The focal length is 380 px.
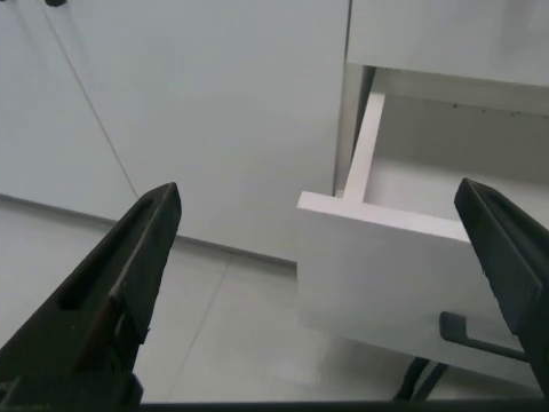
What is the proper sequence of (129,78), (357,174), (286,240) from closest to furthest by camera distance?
(357,174)
(129,78)
(286,240)

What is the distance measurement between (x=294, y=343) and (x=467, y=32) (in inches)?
20.42

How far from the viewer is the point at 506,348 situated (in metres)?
0.294

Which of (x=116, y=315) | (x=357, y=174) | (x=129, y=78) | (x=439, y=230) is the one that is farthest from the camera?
(x=129, y=78)

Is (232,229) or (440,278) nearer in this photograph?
(440,278)

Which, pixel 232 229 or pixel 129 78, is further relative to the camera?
pixel 232 229

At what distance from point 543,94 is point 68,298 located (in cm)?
66.4

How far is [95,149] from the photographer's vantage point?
59.7 cm

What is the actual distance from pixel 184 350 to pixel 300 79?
1.597ft

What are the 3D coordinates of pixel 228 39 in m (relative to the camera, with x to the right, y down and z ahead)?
(-0.049, -0.174, 0.391)

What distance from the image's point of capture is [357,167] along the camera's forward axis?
33.7 cm

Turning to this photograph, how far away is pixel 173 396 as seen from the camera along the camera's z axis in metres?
0.608

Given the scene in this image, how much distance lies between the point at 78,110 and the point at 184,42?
0.232 meters

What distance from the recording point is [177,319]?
67.5cm

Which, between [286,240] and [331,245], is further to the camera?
[286,240]

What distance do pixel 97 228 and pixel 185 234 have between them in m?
0.245

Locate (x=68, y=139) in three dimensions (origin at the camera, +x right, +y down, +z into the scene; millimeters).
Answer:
(-328, -106, 599)

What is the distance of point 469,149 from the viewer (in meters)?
0.524

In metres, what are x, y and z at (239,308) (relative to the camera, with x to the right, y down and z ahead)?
(-0.066, 0.188, 0.683)

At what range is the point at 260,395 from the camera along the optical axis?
1.940 feet

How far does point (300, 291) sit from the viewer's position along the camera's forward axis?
0.347 m

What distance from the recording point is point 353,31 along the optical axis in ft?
1.135

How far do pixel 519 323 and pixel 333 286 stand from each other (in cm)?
23.7
